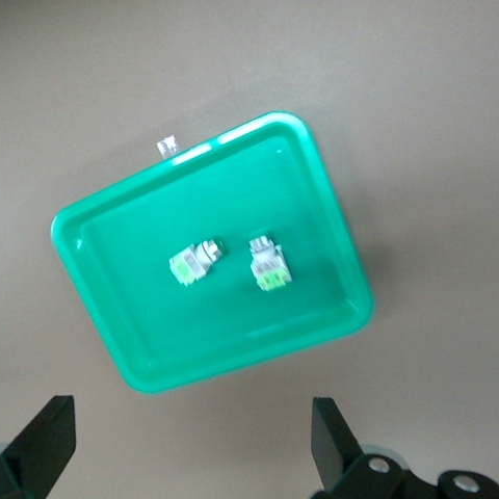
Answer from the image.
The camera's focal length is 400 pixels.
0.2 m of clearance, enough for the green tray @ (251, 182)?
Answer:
No.
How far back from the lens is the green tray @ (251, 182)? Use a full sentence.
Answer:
Along the camera's viewing axis, the green tray @ (251, 182) is 18.5 in out.
